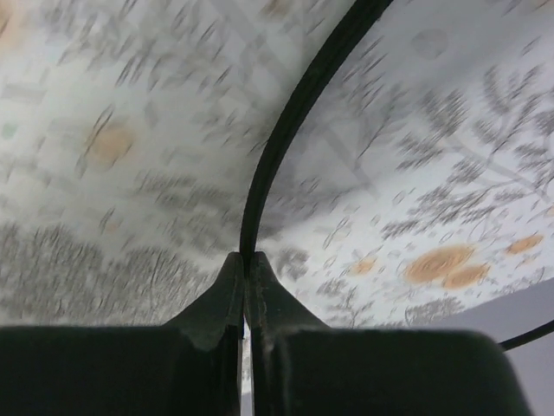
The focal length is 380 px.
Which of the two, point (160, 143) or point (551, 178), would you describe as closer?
point (160, 143)

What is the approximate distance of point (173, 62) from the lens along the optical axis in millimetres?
91

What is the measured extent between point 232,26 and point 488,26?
7.1cm

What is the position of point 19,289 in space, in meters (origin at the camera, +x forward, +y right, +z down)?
(0.146, -0.107, 0.034)

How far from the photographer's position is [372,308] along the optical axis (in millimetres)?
257

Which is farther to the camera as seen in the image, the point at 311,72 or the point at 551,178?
the point at 551,178

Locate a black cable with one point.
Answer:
[295, 113]

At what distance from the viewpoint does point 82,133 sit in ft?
0.327

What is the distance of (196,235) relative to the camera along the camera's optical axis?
0.483 feet

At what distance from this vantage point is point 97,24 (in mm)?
80

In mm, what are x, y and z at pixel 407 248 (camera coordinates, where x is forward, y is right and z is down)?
(200, 67, 21)

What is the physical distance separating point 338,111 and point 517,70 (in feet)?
0.191

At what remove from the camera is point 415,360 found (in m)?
0.032

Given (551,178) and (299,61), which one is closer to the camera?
(299,61)

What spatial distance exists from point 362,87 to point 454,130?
1.80 inches

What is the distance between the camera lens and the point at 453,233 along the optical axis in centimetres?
19.9

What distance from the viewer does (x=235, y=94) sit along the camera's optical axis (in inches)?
4.05

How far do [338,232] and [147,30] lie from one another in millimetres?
117
